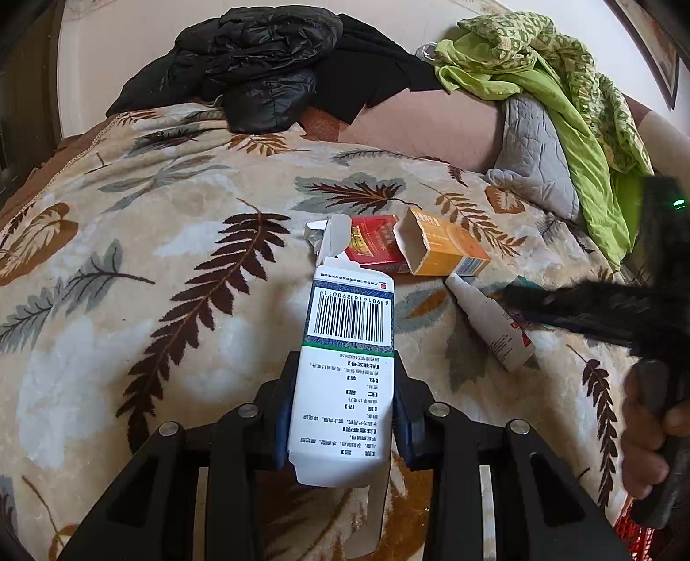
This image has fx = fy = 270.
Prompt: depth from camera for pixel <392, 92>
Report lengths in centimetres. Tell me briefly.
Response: Relative to the camera, pixel <392, 92> sits at a depth of 46.9 cm.

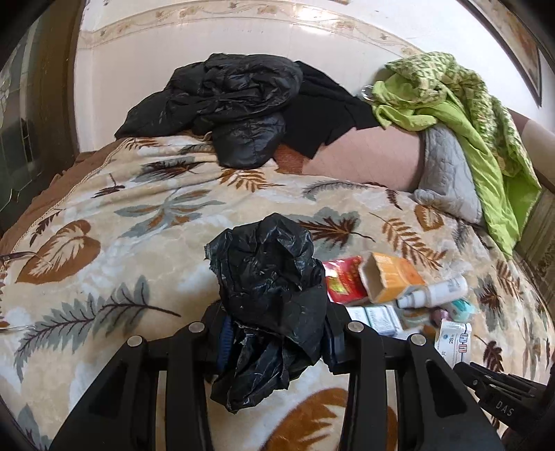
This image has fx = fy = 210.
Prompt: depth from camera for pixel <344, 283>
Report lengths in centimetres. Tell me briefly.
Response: Relative to the camera, pixel <344, 283> sits at a depth of 22.3 cm.

